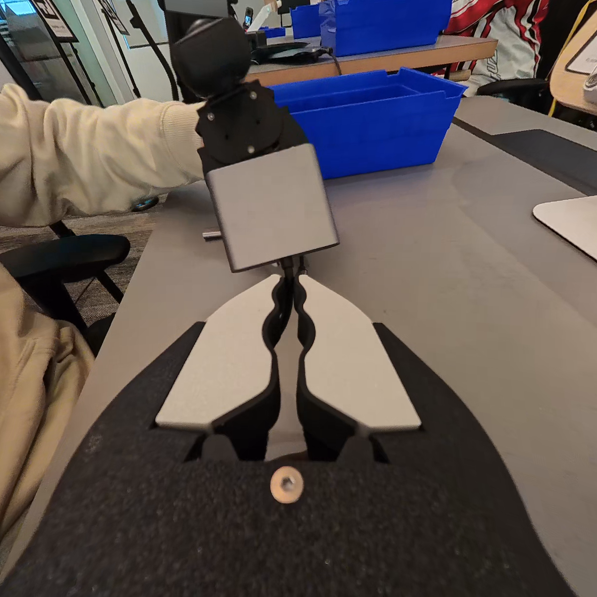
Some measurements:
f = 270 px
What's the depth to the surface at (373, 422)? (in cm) 6.4 cm
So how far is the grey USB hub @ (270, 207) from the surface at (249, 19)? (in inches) 64.2 in
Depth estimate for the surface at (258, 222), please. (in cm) 13.6 cm
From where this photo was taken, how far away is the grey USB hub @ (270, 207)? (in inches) 5.4 in
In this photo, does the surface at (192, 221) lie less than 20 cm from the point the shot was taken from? no
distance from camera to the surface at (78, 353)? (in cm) 38.3 cm
